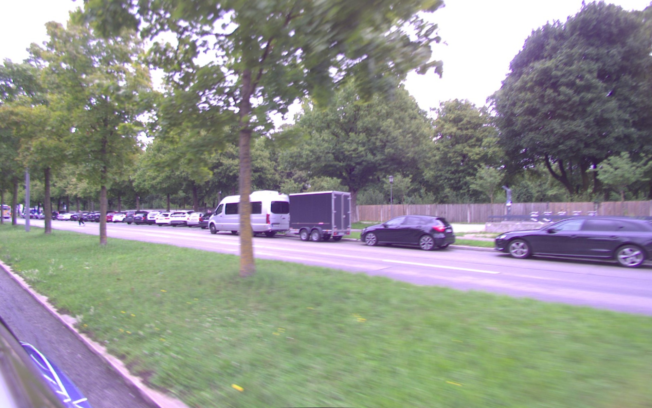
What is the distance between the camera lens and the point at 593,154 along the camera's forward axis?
1072 inches

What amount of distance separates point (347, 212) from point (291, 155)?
721cm

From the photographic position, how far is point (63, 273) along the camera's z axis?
7.27 meters

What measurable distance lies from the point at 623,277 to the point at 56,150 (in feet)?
51.2

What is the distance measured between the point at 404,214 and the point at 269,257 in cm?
2393

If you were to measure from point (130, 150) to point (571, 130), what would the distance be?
30.3 meters

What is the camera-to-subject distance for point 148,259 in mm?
9319

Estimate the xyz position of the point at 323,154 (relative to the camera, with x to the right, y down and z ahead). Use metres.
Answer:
(0.15, -3.15, 22.69)

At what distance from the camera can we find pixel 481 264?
32.2ft

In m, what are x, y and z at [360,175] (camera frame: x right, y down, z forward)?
(3.02, -2.00, 25.68)

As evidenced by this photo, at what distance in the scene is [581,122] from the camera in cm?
2634

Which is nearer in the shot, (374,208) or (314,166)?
(314,166)

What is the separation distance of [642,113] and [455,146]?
14.1 metres

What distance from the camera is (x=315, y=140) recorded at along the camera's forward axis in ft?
71.5

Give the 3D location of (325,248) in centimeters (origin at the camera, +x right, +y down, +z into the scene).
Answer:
(19, 194, 1497)

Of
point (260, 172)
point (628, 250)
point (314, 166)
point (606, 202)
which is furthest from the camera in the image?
point (260, 172)

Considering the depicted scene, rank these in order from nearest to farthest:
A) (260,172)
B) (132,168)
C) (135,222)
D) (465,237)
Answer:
1. (132,168)
2. (465,237)
3. (260,172)
4. (135,222)

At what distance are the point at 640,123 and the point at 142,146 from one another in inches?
1458

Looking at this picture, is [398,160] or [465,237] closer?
[465,237]

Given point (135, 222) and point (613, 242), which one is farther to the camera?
point (135, 222)

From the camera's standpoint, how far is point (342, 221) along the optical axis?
17.7 meters

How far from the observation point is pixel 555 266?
9.72 metres

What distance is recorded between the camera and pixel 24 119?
1067 centimetres
